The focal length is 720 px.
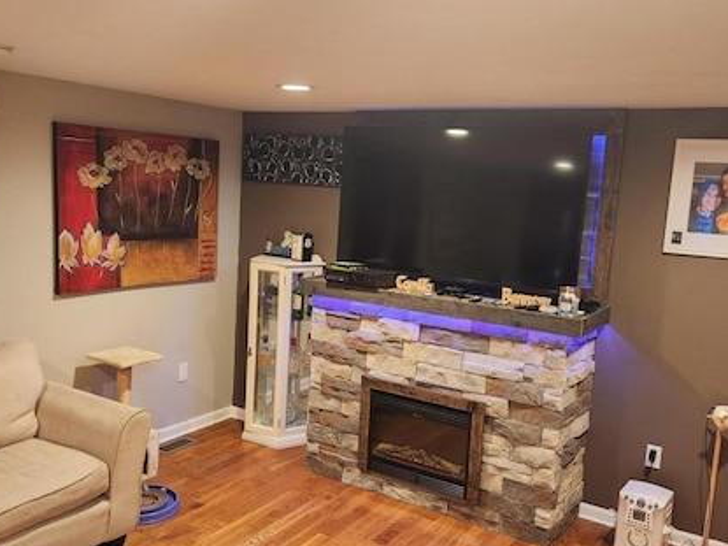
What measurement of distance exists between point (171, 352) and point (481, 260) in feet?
6.85

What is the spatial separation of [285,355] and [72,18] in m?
2.80

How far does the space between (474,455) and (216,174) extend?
7.92ft

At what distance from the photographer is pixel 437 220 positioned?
4.01 meters

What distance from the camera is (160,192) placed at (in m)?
4.32

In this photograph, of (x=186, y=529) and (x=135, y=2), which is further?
(x=186, y=529)

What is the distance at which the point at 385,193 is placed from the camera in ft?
13.7

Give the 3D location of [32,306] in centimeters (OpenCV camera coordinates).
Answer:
(-174, 18, 375)

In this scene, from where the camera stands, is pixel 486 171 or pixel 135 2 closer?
pixel 135 2

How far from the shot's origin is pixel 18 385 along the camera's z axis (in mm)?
3290

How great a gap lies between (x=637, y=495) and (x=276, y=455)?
2.16 metres

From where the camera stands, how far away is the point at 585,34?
6.72ft

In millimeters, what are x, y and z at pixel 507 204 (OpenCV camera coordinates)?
(743, -352, 3789)

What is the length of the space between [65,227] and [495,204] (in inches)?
89.8

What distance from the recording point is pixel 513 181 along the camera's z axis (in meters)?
3.76

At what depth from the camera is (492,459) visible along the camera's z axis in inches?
147

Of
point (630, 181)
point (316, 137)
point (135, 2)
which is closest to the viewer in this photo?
point (135, 2)

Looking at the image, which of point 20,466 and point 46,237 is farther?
point 46,237

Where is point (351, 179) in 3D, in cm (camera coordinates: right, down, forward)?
(-7, -55, 429)

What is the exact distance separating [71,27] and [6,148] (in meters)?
1.51

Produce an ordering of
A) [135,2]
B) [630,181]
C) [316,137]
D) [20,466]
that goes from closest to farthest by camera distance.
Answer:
[135,2]
[20,466]
[630,181]
[316,137]

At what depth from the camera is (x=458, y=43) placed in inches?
88.2

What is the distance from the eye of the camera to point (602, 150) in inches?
147
